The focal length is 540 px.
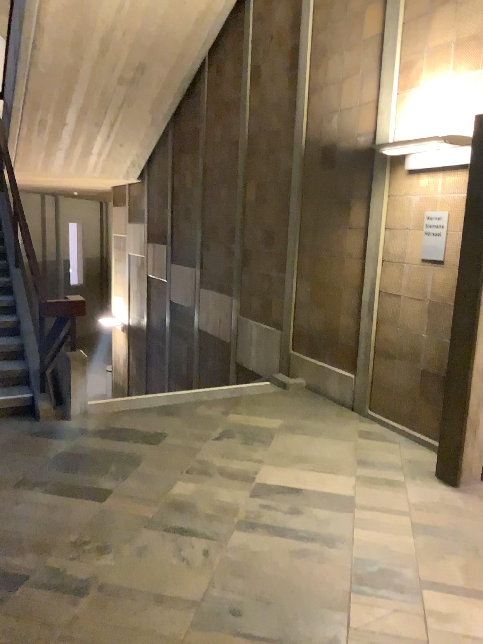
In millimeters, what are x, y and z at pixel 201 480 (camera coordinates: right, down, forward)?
(-238, 1005, 3250)

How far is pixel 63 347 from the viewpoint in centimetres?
427

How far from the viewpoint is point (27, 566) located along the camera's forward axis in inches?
94.2

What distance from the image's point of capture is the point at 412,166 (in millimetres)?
3936

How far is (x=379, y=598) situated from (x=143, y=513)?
4.14 feet

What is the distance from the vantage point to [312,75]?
491cm

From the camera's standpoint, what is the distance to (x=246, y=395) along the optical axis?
4.94m

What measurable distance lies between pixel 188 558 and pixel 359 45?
4.06m

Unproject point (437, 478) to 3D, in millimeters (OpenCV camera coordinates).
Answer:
(1247, 1031, 3385)

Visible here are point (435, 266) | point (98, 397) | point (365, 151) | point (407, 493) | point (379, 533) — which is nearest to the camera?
point (379, 533)

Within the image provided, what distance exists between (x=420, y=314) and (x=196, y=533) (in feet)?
7.58

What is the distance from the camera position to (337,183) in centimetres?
477

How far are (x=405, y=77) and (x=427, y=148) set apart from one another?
2.04 ft

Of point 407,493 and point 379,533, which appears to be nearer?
point 379,533

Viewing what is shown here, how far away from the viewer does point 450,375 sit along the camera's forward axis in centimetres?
330

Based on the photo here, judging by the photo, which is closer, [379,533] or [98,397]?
[379,533]

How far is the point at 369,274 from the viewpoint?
4.42 meters

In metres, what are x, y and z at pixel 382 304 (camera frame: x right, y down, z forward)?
(1.15, -0.09, 4.34)

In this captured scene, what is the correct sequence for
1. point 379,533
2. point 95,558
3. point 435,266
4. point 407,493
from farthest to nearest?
point 435,266, point 407,493, point 379,533, point 95,558

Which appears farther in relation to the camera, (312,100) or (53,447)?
(312,100)

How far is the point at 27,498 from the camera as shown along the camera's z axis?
2.96m

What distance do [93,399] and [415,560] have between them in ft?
9.91

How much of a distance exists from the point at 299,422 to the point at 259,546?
1743 mm
